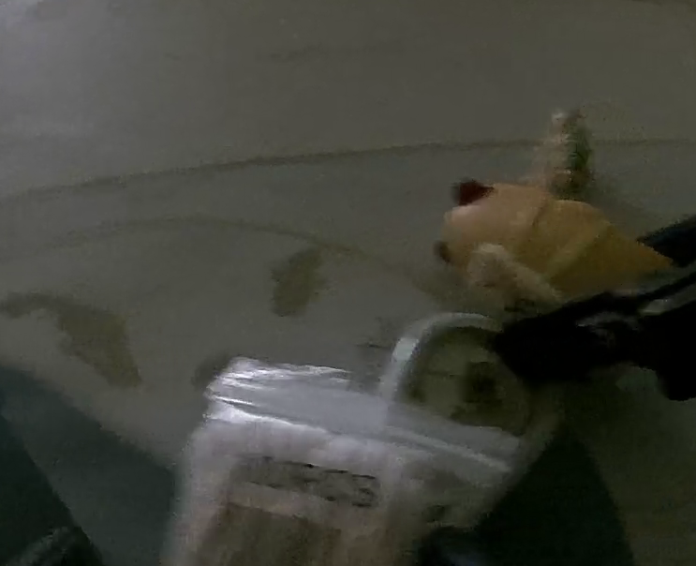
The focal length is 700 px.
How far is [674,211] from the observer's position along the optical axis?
12.97 inches

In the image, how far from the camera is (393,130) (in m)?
0.309

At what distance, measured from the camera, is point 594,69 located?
1.353 feet

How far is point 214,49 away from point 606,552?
27.4 centimetres

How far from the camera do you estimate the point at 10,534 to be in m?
0.158

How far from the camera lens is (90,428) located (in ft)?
0.602

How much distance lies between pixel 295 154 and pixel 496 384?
13.3 centimetres

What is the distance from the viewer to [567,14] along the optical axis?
0.467 meters

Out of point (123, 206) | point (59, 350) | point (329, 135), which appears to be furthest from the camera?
point (329, 135)

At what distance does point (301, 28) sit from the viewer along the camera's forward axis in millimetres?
355

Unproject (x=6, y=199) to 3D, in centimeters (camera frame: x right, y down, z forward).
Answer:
(-12.3, -3.4, 23.4)

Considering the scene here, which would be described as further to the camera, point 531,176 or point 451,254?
point 531,176

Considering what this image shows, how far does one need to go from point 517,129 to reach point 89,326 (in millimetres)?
227

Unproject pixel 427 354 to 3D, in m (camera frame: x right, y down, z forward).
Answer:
(0.023, 0.020, 0.200)

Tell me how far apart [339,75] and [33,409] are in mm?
218

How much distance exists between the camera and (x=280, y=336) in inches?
8.53

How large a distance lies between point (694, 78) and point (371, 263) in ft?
1.185

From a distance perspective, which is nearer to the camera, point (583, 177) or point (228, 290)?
point (228, 290)

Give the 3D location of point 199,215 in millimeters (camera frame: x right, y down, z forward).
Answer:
(-52, -25, 248)

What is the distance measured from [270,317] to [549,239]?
90 millimetres

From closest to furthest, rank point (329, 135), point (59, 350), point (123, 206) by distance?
1. point (59, 350)
2. point (123, 206)
3. point (329, 135)

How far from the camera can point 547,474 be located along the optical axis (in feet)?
0.652

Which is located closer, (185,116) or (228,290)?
(228,290)
